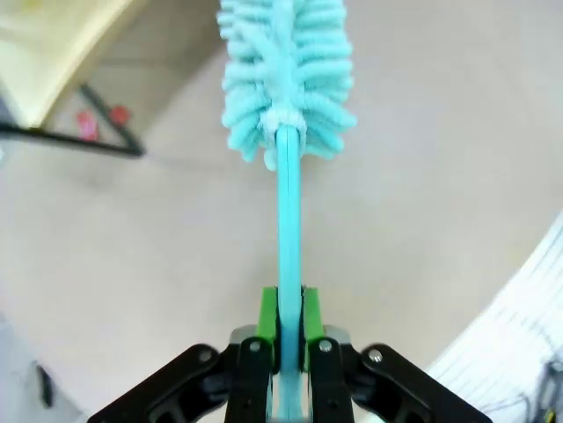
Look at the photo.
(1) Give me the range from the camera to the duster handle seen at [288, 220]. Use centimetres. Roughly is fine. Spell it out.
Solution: Thirteen centimetres.
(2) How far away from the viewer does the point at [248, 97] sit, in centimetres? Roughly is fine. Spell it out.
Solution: Thirteen centimetres.
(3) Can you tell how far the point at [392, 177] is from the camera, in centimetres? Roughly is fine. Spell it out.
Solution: Thirty centimetres.
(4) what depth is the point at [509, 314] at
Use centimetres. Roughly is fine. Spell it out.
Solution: Forty-four centimetres.
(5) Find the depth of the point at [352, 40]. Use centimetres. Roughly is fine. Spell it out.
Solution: Twenty-nine centimetres.
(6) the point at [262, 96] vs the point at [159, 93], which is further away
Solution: The point at [159, 93].
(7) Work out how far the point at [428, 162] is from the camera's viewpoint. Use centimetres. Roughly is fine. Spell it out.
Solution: Twenty-nine centimetres.
